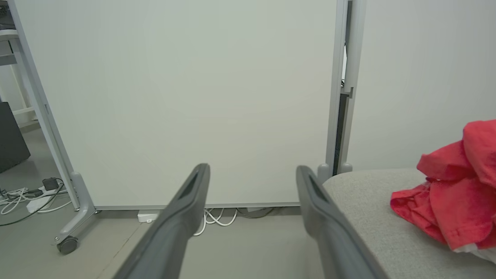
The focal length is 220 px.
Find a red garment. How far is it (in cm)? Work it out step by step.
Location: (476, 203)
Edges: (467, 124), (467, 244)
Size in the image = 244 - 124 = 120 px
Real size: about 13.2 cm
Distance from the camera = focal length * real size / size in the image = 220 * 13.2 / 120 = 24.2 cm
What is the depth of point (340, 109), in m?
0.705
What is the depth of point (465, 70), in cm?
61.9
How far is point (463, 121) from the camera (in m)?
0.681
